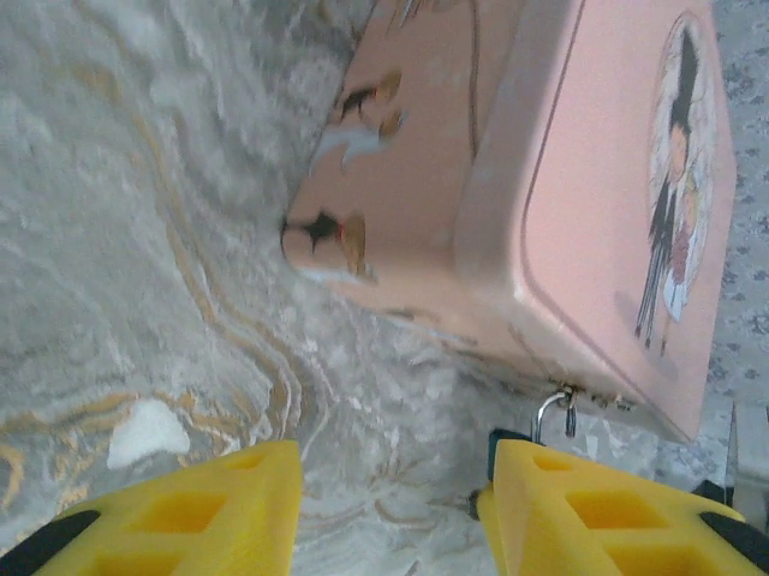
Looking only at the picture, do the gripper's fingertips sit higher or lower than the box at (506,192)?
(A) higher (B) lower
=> (B)
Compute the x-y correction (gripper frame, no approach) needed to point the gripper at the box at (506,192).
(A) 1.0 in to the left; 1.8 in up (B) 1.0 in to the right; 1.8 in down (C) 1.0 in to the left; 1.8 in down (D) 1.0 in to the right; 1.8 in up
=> (D)
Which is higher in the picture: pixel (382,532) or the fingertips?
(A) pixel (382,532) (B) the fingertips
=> (B)
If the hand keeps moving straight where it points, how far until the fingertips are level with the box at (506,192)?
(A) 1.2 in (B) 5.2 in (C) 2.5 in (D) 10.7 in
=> (A)
